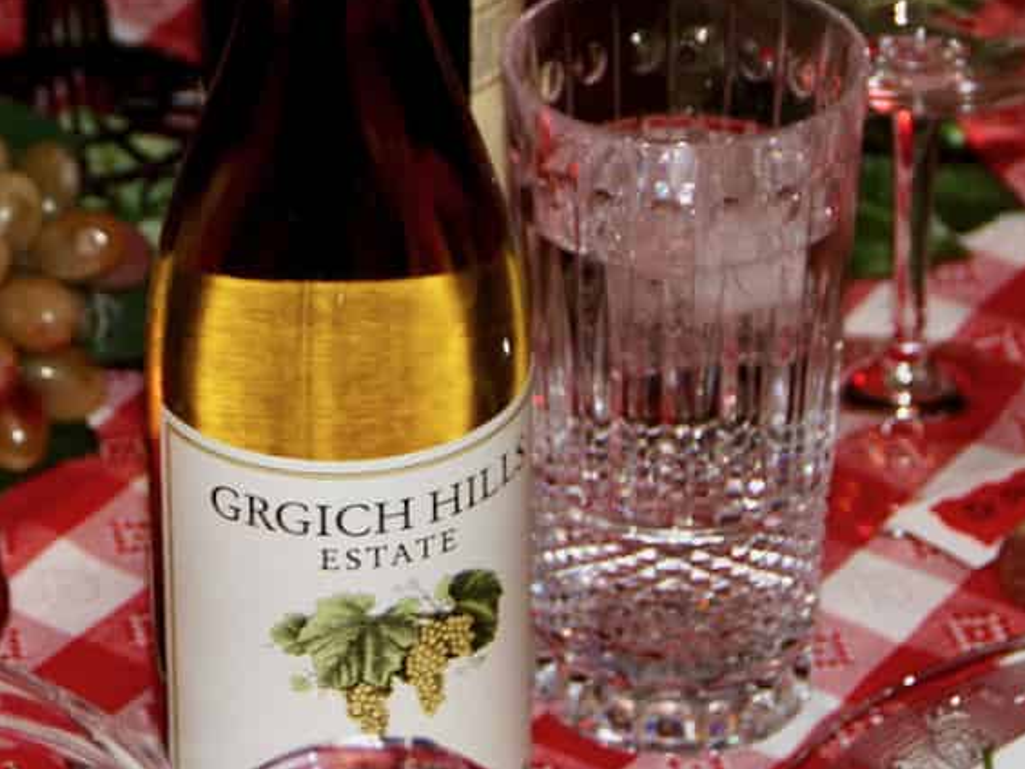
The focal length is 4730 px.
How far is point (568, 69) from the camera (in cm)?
106.8
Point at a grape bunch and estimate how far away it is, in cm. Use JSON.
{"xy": [9, 280], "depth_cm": 115.0}
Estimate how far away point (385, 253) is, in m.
0.999
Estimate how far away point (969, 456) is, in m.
1.144
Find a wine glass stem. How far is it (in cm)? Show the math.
Position in the image: (911, 285)
Endpoints: (904, 418), (913, 113)
Apparent size = √((913 - 904)² + (418 - 113)²) = 305 px
Real size ≈ 7.5 cm
Distance from the camera = focal length × real size / apparent size = 4730 × 7.5 / 305 = 116.3 cm
